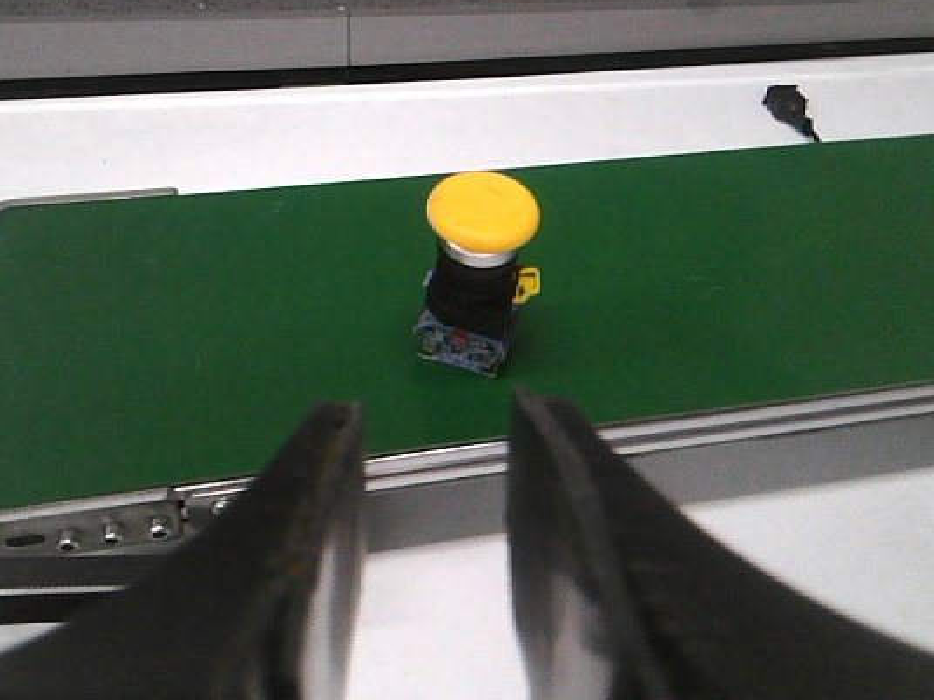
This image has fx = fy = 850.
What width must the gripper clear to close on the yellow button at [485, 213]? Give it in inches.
About 1.5 inches.
